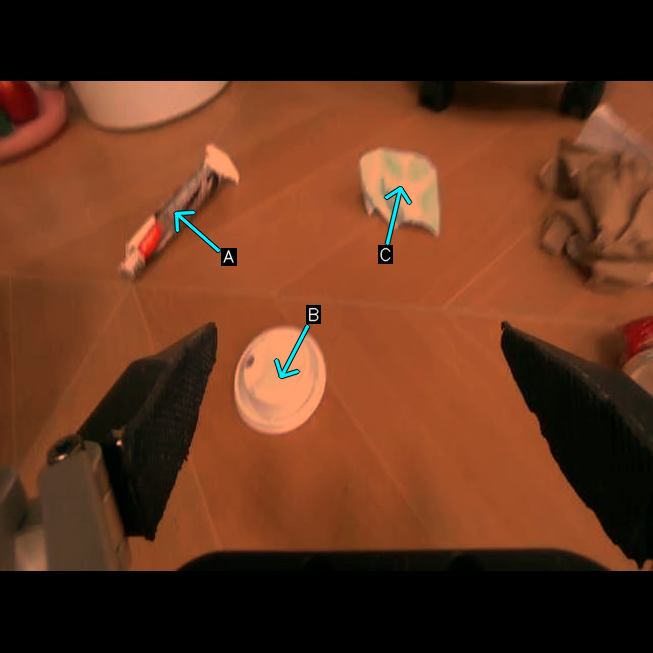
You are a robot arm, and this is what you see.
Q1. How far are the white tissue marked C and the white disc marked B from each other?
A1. 25 cm.

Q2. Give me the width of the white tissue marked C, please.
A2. 11 cm.

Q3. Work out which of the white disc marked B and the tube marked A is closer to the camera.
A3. The white disc.

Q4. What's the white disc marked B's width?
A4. 10 cm.

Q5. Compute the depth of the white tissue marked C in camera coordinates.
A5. 44 cm.

